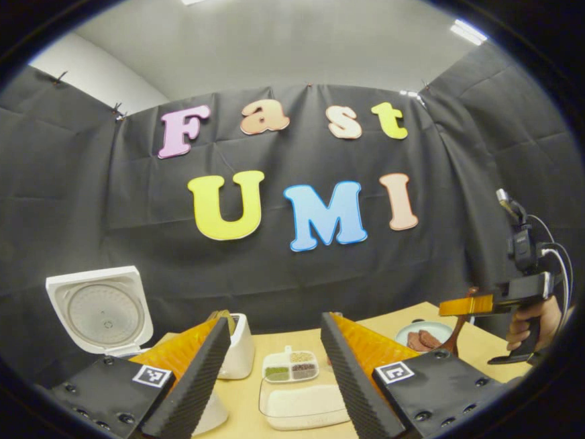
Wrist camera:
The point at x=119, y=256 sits 0.794 m from the camera.
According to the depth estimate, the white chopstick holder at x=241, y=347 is 0.489 m from the camera.
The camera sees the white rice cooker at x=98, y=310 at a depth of 0.303 m.
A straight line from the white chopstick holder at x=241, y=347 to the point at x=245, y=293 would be 0.397 m long.
